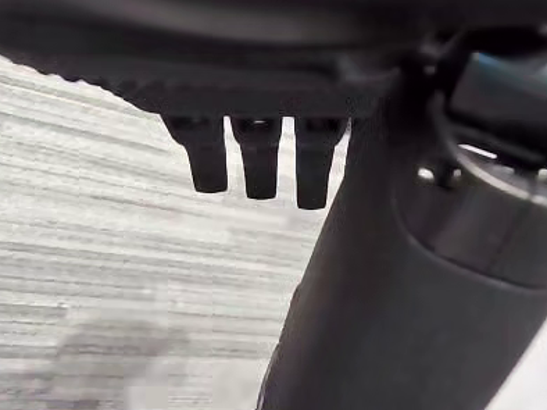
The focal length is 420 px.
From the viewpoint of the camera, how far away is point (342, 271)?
64 mm

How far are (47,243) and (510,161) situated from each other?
587mm

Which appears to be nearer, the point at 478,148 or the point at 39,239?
the point at 478,148

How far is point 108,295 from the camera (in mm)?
546

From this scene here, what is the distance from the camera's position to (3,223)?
1.762 ft

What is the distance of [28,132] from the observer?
0.583 m

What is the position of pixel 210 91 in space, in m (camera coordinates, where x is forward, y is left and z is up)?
(0.071, 0.010, 0.019)

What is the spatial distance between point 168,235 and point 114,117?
7.58 inches

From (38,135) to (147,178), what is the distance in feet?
0.482

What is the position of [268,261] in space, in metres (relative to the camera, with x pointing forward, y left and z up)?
(0.634, 0.007, -0.088)

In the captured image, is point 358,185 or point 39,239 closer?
point 358,185

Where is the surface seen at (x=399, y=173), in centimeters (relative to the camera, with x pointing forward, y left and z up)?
(5.5, -1.7, 0.4)

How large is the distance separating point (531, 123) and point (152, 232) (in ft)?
1.897

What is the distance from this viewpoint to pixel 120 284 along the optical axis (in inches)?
21.85

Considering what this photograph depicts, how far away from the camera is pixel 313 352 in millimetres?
70

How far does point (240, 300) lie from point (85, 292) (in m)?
0.200

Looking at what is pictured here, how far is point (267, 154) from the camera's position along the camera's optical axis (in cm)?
15.8

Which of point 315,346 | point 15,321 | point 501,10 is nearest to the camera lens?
point 501,10

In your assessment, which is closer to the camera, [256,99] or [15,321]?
[256,99]

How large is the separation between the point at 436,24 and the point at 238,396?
58.1 cm

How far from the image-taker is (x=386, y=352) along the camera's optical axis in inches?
2.37

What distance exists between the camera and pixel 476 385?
58mm

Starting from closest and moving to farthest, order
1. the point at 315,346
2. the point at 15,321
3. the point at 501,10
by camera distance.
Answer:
the point at 501,10 < the point at 315,346 < the point at 15,321
